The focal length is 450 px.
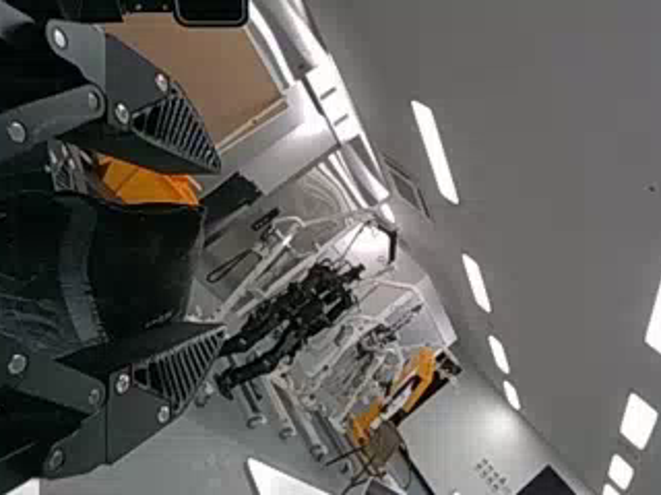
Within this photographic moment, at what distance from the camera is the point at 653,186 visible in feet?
7.341

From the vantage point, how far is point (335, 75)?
5185 mm

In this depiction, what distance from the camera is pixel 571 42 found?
2.137m

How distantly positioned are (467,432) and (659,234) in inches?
244.03

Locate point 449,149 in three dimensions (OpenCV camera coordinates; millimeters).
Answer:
(1101, -908, 4065)

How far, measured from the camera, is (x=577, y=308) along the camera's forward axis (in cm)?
386.6

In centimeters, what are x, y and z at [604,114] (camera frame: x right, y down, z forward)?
(144.4, -70.5, 223.7)

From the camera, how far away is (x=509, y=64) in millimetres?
2637

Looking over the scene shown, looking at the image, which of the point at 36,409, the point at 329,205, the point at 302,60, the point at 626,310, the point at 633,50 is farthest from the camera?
the point at 329,205

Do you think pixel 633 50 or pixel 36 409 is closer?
pixel 36 409

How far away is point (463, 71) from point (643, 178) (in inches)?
55.78

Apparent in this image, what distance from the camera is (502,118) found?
305.0 cm

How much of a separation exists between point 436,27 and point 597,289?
2.349 meters

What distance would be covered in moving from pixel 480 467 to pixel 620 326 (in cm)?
509.2

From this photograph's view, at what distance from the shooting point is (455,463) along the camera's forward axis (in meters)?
7.488

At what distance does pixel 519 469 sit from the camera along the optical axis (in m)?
7.408

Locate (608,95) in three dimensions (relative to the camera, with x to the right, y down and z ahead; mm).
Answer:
(1404, -770, 2140)

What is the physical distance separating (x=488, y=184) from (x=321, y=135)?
230.4 cm

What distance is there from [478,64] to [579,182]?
1022mm

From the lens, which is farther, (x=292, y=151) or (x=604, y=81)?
(x=292, y=151)

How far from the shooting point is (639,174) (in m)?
2.267

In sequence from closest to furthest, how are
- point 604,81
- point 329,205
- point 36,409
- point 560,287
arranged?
point 36,409 → point 604,81 → point 560,287 → point 329,205

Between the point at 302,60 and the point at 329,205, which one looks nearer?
the point at 302,60
